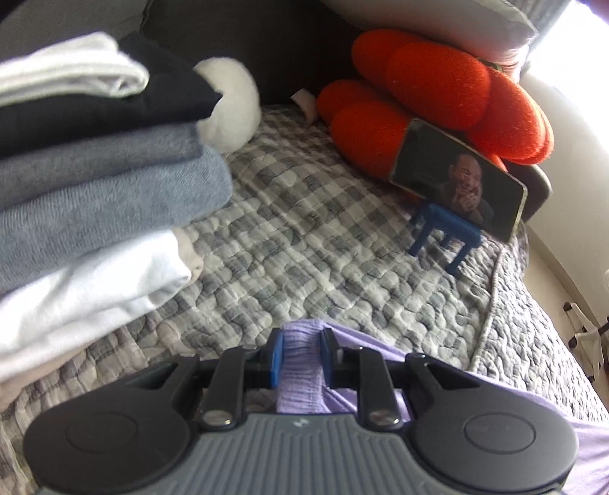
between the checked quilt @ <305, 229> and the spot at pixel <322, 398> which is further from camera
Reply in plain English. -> Of the checked quilt @ <305, 229> and the spot at pixel <322, 398>, the one with the larger depth is the checked quilt @ <305, 229>.
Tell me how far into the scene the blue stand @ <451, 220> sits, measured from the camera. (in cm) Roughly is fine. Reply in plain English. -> Measured from the camera, the blue stand @ <451, 220> is 25 cm away.
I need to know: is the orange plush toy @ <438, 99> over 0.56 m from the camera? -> No
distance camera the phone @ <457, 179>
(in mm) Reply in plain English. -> In this image, the depth of the phone @ <457, 179> is roughly 249 mm.
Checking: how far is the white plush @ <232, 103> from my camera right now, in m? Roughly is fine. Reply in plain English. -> In camera coordinates, the white plush @ <232, 103> has a depth of 0.24 m.
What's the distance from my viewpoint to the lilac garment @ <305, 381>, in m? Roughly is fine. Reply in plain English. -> Seen from the camera, the lilac garment @ <305, 381> lies at a depth of 0.14 m.
